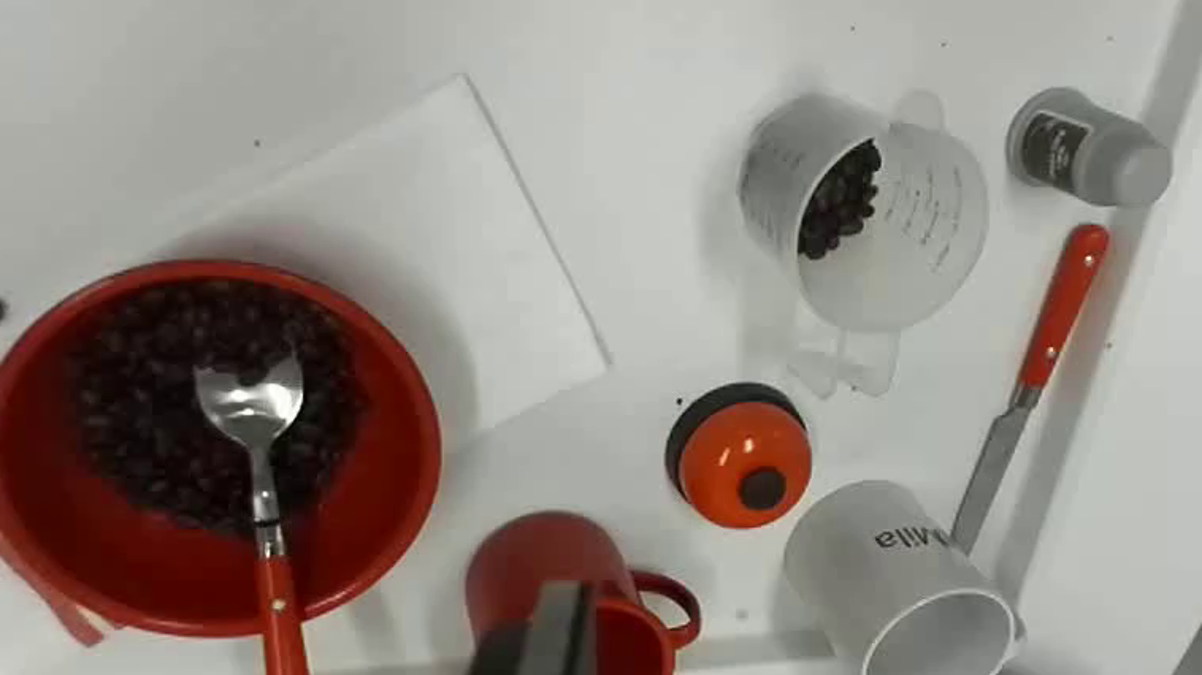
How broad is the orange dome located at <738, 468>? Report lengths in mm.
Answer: I'd estimate 68 mm.
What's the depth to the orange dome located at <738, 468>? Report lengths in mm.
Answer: I'd say 537 mm.
